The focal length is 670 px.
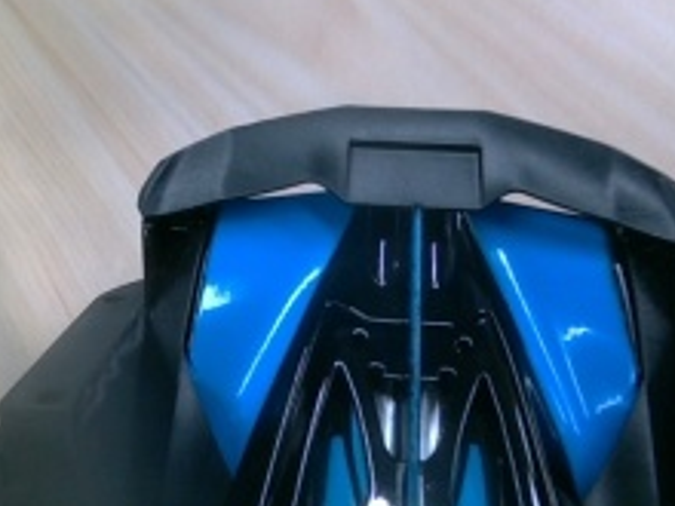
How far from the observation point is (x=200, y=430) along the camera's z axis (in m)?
0.071

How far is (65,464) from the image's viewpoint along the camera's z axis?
6.3cm

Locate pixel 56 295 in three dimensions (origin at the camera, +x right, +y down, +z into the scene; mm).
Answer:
(-55, 8, 130)

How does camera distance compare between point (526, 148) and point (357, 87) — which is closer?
point (526, 148)

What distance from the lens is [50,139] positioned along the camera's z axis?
0.495 feet

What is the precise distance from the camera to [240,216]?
3.03 inches

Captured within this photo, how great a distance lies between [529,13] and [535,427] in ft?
0.404

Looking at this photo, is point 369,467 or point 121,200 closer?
point 369,467

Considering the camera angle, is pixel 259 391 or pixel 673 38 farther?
pixel 673 38

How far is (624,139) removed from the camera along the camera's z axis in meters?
0.141

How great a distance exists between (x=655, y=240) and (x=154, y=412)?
0.194 feet

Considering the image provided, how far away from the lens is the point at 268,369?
7.2 cm

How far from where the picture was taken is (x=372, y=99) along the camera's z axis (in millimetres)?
151

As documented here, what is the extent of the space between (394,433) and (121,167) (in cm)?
9.9

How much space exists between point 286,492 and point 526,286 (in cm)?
3.4

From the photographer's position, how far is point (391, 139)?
0.073 m

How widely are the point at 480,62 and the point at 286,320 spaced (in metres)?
0.104

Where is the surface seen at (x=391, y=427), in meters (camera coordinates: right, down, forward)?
(0.006, 0.019, 0.072)

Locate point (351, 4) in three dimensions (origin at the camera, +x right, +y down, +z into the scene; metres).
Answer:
(0.003, -0.062, 0.168)

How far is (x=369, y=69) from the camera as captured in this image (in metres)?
0.156
